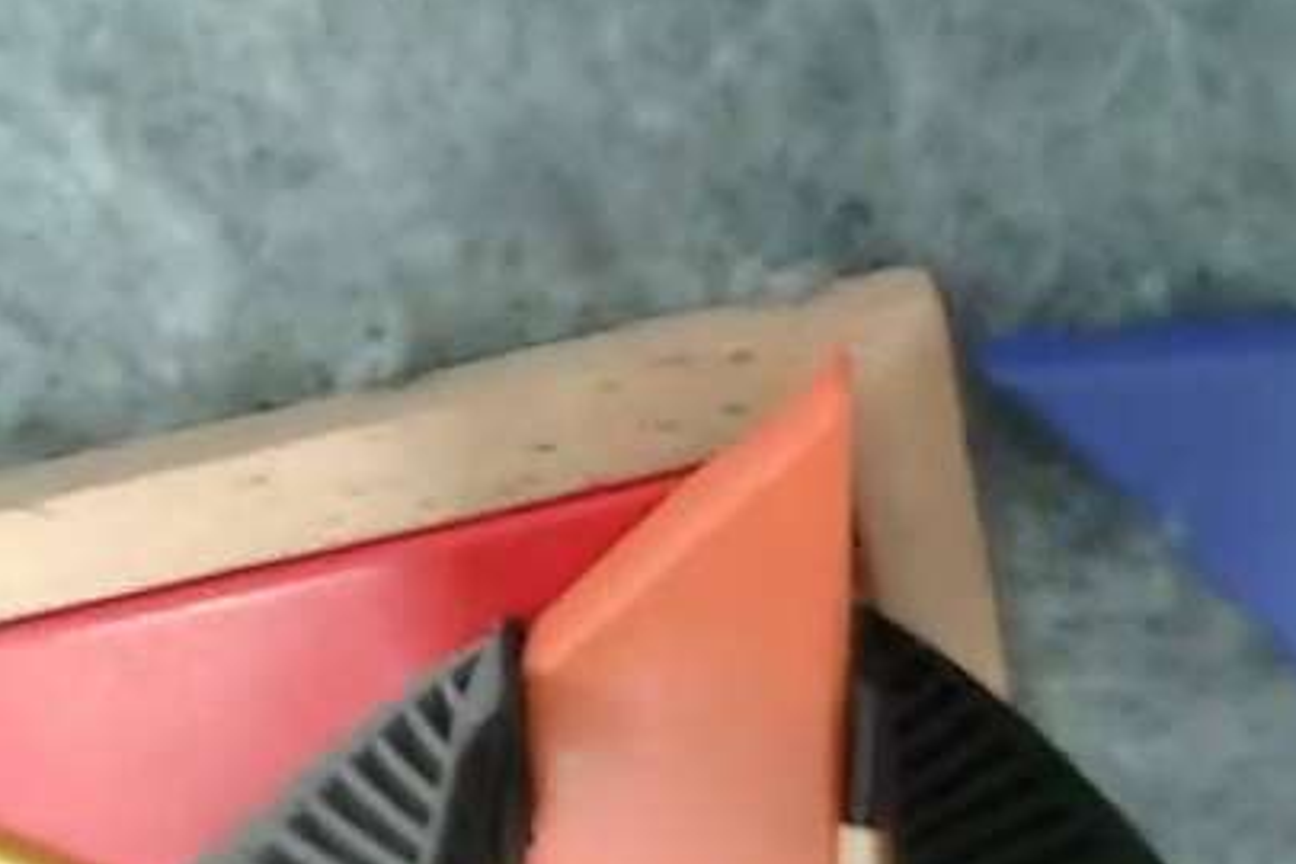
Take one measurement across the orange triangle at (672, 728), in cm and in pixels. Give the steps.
Physical span ~ 2.5 cm
Edge pixels: (529, 728), (846, 728)
Apparent span = 846 - 529 = 317 px
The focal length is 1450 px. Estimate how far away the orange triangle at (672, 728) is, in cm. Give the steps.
Distance from the camera = focal length * physical span / apparent span = 1450 * 2.5 / 317 = 11.4 cm
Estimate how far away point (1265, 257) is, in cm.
10.1
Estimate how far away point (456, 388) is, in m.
0.109
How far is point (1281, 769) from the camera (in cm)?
12.7
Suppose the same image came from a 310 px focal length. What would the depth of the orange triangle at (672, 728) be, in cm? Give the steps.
Distance from the camera = focal length * physical span / apparent span = 310 * 2.5 / 317 = 2.4 cm
